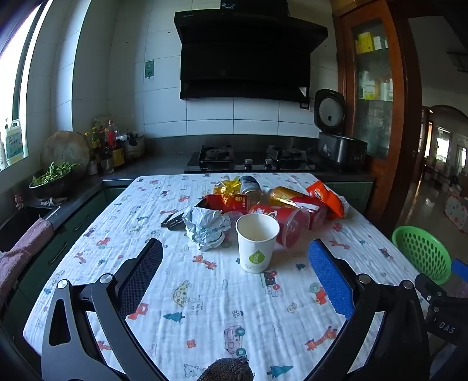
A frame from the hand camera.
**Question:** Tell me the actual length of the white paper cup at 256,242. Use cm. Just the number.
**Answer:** 10.0

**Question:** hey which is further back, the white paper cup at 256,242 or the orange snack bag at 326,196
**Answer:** orange snack bag

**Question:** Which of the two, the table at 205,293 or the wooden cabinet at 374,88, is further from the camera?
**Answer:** wooden cabinet

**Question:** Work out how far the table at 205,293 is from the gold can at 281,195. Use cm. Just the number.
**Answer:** 29.0

